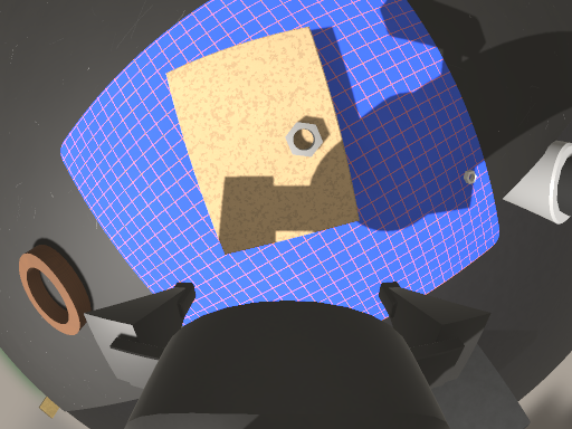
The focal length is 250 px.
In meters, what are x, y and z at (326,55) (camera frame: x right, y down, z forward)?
(0.026, -0.103, 0.139)

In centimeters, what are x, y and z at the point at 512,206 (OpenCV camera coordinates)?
(106.0, -3.9, 83.8)

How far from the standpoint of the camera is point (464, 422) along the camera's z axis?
650 millimetres

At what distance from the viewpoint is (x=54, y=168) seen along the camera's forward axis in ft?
0.523

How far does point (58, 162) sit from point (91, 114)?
0.061 m

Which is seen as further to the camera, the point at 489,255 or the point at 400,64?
the point at 489,255

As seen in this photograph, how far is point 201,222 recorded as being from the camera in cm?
17.4

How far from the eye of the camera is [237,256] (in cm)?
18.3

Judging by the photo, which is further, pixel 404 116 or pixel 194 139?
pixel 404 116

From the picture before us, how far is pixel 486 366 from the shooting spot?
800 mm

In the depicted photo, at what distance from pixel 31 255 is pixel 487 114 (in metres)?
0.445

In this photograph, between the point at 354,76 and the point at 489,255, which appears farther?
the point at 489,255

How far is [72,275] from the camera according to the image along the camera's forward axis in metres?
0.187

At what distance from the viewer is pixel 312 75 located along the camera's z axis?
114mm

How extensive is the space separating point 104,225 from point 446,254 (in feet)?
0.964

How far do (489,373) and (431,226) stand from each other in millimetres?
1304

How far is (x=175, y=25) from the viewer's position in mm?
129
